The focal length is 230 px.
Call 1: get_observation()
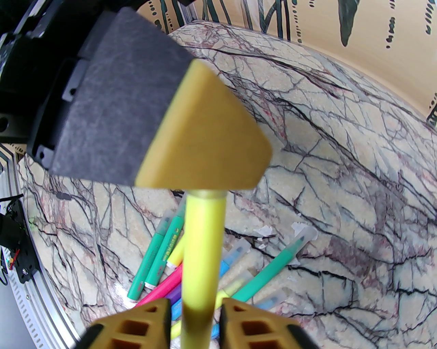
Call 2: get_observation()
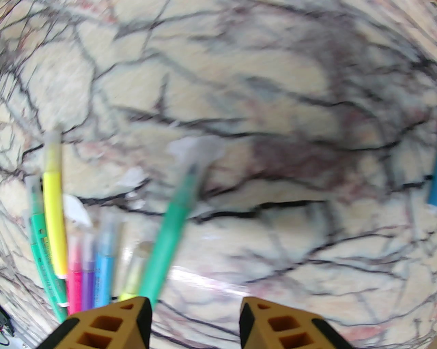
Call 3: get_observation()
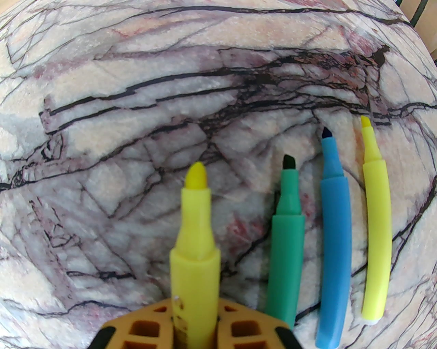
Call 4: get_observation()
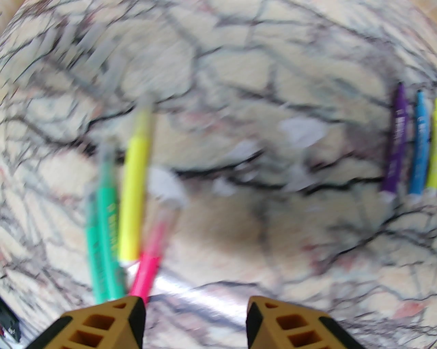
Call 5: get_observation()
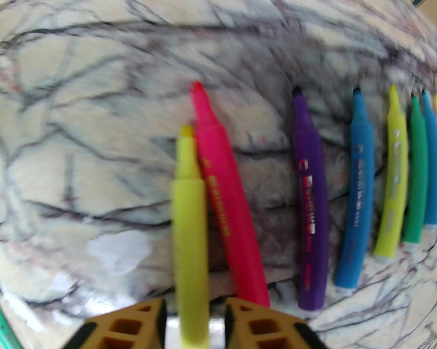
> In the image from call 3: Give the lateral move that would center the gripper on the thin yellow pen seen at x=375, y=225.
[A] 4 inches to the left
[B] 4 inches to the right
B
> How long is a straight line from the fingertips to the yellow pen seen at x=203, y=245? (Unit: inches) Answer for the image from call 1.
1 inch
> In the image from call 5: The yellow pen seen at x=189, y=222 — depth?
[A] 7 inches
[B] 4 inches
B
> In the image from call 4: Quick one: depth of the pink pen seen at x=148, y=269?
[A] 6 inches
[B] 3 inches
A
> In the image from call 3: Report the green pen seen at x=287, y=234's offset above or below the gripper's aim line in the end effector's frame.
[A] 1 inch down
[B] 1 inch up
B
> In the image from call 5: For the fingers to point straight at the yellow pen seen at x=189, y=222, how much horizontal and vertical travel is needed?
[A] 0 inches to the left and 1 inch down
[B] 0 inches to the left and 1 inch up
B
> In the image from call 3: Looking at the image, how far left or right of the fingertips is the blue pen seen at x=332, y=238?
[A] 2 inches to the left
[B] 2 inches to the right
B
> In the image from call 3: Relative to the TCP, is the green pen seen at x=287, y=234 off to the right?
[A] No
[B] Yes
B
